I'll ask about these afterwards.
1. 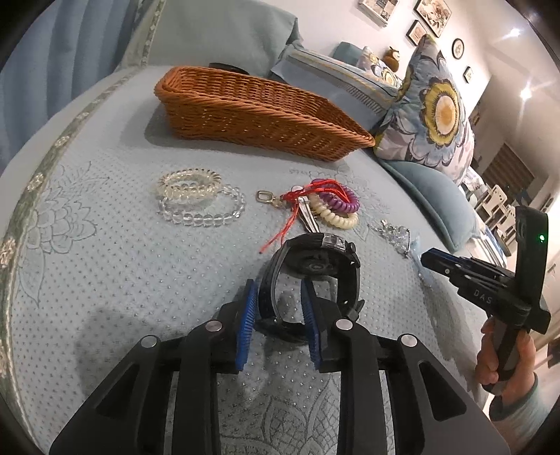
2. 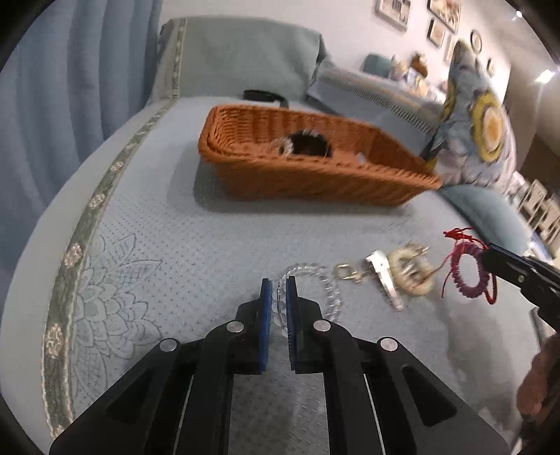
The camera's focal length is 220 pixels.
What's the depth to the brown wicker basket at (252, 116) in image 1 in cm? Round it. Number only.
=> 19
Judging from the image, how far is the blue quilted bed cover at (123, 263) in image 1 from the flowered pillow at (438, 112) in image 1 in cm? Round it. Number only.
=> 61
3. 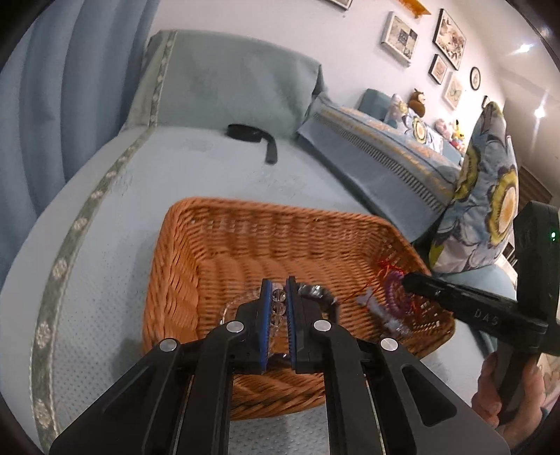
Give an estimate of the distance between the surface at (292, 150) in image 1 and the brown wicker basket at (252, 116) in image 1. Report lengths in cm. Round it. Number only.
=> 9
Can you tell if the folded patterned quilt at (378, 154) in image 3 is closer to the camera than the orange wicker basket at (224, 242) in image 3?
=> No.
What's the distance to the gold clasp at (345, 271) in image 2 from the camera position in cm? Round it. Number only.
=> 17
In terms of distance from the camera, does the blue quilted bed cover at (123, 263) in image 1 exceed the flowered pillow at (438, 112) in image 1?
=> No.
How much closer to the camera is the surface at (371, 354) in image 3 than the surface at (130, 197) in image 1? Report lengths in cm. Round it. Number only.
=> 7
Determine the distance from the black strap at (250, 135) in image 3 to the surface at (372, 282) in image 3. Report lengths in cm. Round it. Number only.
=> 66
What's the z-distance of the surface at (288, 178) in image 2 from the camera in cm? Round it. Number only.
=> 19
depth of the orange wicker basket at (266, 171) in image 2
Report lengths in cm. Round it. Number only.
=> 17
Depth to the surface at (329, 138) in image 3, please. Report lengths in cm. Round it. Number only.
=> 74
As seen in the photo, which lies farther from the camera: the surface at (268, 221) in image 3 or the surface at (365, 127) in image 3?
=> surface at (365, 127) in image 3
